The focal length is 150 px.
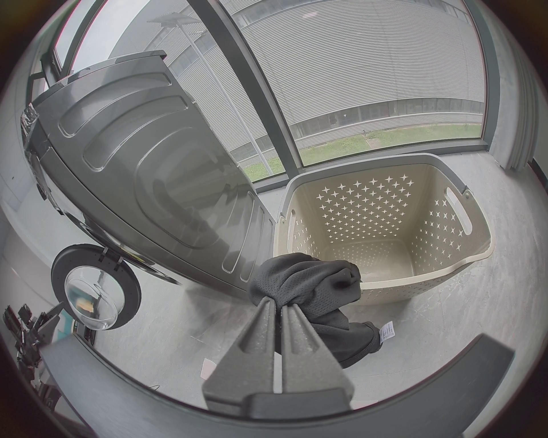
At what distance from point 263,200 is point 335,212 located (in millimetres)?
597

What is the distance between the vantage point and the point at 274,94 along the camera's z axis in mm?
585

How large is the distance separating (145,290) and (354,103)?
1.941m

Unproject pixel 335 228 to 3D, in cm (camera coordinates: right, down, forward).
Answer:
(20.7, 3.4, 47.9)

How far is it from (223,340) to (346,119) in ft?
3.906

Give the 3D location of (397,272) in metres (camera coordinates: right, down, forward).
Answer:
(0.413, 0.183, 0.393)

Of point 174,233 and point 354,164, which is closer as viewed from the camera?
point 174,233

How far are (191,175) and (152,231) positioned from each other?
0.158 m

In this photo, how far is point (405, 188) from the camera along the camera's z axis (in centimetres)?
29.4

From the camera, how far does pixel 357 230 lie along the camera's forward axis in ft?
1.530

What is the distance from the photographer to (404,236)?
409 mm

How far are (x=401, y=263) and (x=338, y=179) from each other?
38.4cm

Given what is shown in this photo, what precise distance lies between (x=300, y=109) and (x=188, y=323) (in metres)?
1.236

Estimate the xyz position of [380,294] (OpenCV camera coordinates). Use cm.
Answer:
(20.7, 15.0, 23.1)

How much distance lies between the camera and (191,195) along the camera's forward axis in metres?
0.302

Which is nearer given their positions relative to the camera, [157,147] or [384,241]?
[157,147]

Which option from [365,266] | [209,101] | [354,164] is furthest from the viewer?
[209,101]

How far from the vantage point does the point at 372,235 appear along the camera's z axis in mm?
471

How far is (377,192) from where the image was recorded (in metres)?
0.328

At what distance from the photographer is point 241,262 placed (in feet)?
1.401

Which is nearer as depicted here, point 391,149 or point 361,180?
point 361,180

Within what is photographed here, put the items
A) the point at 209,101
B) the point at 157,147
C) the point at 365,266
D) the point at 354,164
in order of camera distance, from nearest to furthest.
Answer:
the point at 157,147
the point at 354,164
the point at 365,266
the point at 209,101

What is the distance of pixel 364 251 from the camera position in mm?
491
